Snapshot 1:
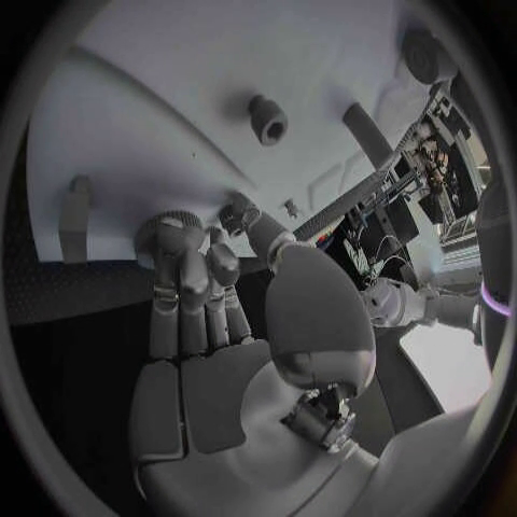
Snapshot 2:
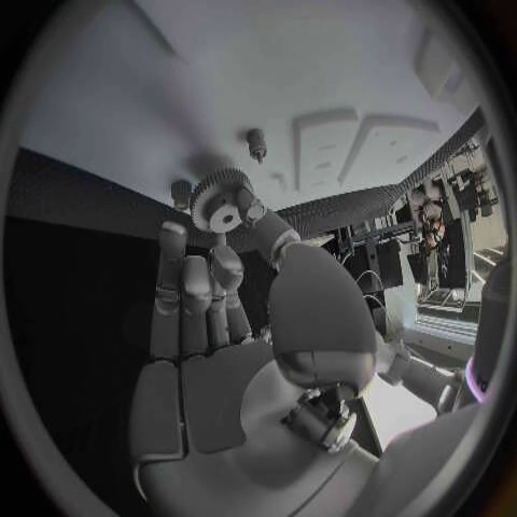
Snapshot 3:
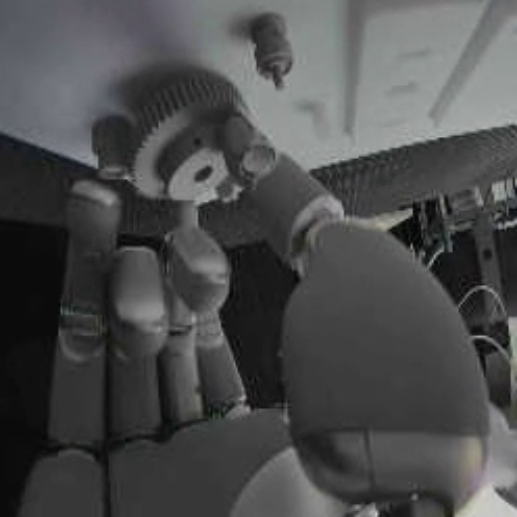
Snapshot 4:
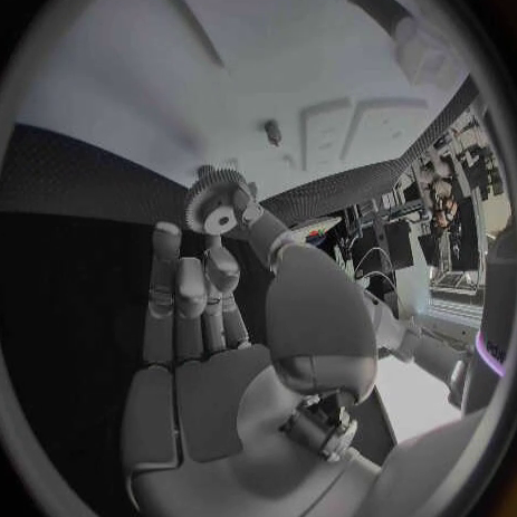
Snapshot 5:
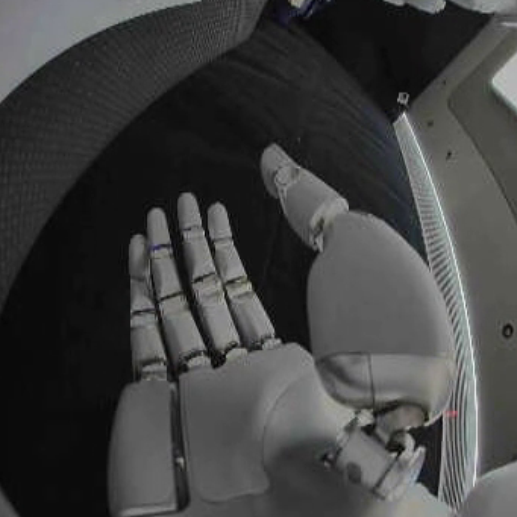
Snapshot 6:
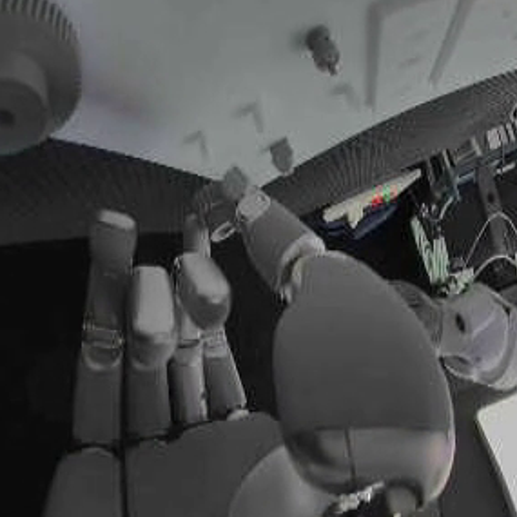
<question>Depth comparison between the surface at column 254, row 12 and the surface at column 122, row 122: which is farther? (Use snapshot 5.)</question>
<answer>The surface at column 254, row 12</answer>
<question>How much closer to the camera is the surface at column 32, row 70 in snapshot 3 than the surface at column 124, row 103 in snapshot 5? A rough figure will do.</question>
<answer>15 cm</answer>
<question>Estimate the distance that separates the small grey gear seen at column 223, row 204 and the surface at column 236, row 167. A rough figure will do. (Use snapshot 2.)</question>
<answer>4 cm</answer>
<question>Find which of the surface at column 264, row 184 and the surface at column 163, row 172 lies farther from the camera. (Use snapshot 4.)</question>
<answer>The surface at column 264, row 184</answer>
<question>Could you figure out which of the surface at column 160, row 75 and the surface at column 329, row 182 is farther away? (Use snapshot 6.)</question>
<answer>The surface at column 329, row 182</answer>
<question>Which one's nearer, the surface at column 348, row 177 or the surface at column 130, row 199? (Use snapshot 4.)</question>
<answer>The surface at column 130, row 199</answer>
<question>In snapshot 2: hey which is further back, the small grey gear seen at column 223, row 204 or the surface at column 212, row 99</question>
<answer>The small grey gear seen at column 223, row 204</answer>
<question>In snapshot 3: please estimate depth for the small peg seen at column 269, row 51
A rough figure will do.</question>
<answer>8 cm</answer>
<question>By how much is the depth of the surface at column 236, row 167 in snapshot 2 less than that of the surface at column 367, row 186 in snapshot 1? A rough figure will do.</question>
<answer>22 cm</answer>
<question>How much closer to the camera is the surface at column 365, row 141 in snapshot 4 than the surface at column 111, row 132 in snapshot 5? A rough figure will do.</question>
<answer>6 cm</answer>
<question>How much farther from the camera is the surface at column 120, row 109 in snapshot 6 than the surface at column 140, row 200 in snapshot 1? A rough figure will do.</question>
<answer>4 cm</answer>
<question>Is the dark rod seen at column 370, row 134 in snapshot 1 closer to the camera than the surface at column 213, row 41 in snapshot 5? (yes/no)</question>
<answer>Yes</answer>
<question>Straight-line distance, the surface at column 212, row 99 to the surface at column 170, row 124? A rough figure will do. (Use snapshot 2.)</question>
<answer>3 cm</answer>
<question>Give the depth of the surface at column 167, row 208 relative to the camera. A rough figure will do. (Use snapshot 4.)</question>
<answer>22 cm</answer>
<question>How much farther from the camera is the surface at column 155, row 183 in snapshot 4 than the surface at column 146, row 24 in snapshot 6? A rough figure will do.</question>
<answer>8 cm</answer>
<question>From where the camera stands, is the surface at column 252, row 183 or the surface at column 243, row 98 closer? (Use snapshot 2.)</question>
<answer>The surface at column 243, row 98</answer>
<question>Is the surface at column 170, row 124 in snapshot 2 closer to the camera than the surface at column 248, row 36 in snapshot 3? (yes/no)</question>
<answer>Yes</answer>
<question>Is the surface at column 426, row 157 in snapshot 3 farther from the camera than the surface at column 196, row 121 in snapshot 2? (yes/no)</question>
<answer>Yes</answer>
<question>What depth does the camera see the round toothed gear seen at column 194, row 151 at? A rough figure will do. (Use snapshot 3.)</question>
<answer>11 cm</answer>
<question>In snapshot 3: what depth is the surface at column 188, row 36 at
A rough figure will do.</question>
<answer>9 cm</answer>
